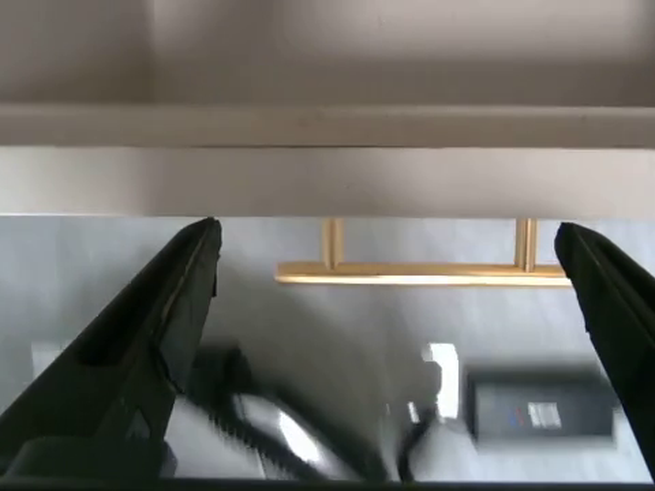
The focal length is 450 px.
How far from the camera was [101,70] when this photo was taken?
0.784 ft

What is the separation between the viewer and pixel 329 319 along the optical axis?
0.647 m

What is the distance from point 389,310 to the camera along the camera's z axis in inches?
25.21

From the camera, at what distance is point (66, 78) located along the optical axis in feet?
0.689

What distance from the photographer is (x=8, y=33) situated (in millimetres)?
181

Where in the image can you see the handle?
(422, 273)

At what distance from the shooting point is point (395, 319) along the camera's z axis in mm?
640

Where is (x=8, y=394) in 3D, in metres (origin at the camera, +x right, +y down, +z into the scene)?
(-0.488, 0.230, 0.720)

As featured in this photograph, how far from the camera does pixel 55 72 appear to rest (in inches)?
8.02

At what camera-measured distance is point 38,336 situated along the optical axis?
0.697 m
